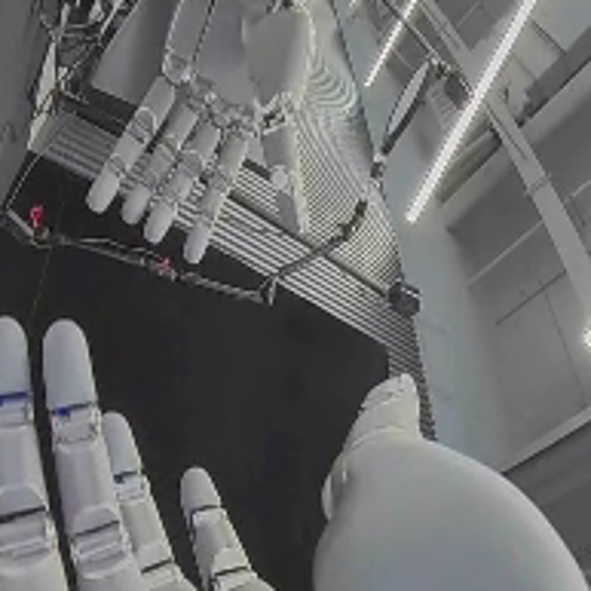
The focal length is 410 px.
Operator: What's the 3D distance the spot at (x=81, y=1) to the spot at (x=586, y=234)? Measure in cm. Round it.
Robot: Around 314 centimetres.
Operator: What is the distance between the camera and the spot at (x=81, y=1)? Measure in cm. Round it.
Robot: Approximately 56 centimetres.
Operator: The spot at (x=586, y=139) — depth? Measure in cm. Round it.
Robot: About 258 centimetres.
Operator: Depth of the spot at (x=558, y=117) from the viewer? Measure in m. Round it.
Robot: It's 2.76 metres away.
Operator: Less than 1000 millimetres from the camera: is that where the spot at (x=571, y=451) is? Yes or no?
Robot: No.
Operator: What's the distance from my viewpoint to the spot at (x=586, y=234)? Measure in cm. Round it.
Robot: It's 256 centimetres away.
